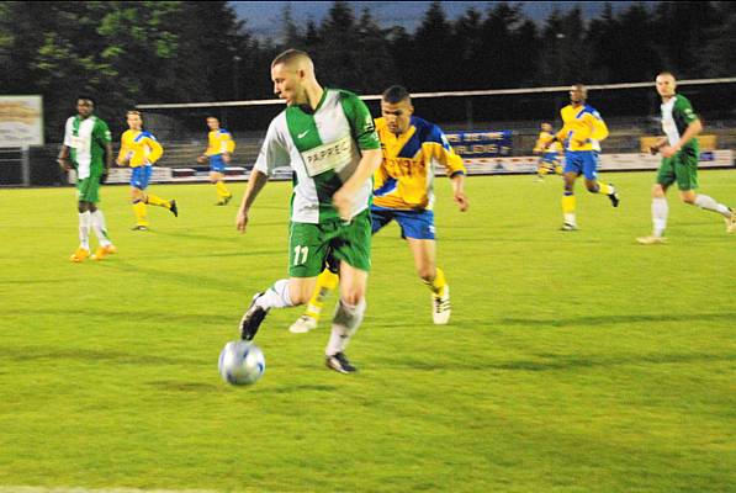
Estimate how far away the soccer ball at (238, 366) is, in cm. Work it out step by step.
Endpoints: (217, 363), (265, 363)
Actual size ≈ 30.2 cm
Size in the image = 265 - 217 = 48 px
Focal length ≈ 1010 px
Depth = focal length × actual size / size in the image = 1010 × 30.2 / 48 = 635.5 cm
